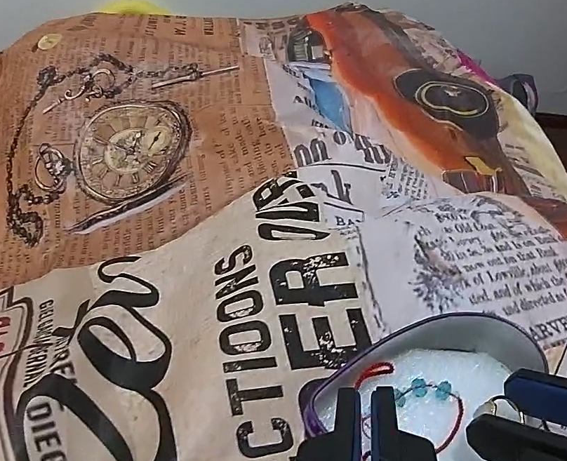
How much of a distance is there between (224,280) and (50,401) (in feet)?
0.357

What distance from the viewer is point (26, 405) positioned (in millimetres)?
164

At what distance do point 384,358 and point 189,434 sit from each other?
84 mm

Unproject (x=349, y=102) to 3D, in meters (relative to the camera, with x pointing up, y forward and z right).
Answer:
(0.161, 0.520, 0.076)

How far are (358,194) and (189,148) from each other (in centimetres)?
18.2

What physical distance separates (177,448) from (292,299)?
0.287ft

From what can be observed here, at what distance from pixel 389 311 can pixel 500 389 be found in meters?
0.070

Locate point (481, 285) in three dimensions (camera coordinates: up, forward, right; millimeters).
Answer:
(-28, 216, 107)

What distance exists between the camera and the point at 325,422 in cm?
13.6

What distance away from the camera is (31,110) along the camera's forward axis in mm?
413

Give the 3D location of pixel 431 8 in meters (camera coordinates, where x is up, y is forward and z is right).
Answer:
(0.809, 1.324, 0.477)

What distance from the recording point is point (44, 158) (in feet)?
1.317

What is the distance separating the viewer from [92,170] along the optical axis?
416mm

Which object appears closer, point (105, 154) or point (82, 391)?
point (82, 391)

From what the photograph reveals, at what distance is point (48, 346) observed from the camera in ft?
0.717

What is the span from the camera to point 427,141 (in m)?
0.513

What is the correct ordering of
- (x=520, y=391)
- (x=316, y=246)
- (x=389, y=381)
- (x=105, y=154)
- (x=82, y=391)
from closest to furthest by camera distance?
1. (x=520, y=391)
2. (x=389, y=381)
3. (x=82, y=391)
4. (x=316, y=246)
5. (x=105, y=154)

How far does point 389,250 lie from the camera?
0.232 m

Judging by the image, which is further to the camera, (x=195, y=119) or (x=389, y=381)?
(x=195, y=119)

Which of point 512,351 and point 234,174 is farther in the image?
point 234,174

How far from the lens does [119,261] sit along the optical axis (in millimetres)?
346

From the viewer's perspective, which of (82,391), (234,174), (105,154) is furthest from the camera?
(105,154)

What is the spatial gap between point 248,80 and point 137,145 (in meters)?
0.143
